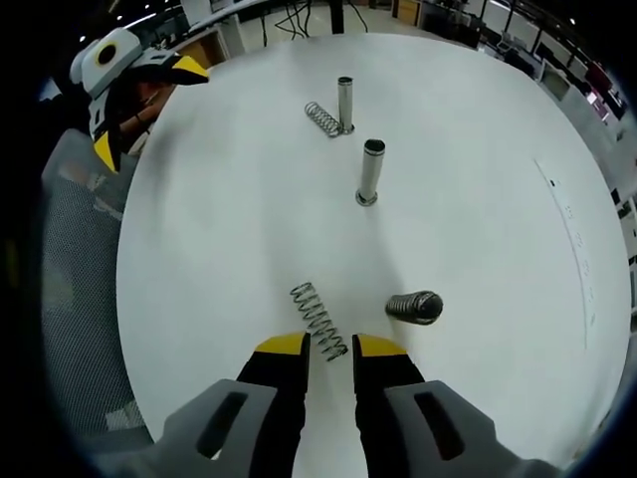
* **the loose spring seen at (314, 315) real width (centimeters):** 1.7
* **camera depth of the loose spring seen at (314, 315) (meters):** 0.134
